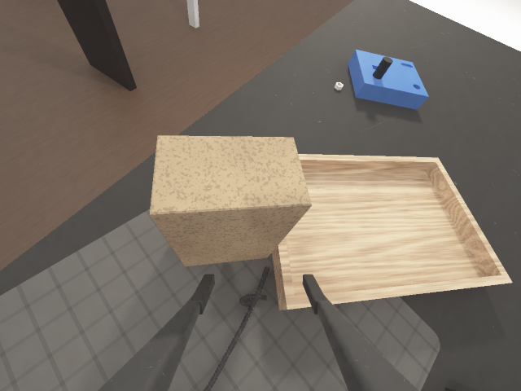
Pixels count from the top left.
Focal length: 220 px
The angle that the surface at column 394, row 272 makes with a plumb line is 90°.
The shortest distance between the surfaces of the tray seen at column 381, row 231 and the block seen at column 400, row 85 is 14.4 cm.
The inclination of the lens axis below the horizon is 60°.
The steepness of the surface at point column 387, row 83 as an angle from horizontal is 1°.
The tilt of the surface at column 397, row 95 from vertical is 0°.
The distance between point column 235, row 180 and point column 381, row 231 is 21.8 cm.
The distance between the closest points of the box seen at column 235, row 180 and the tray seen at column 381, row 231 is 0.6 cm.
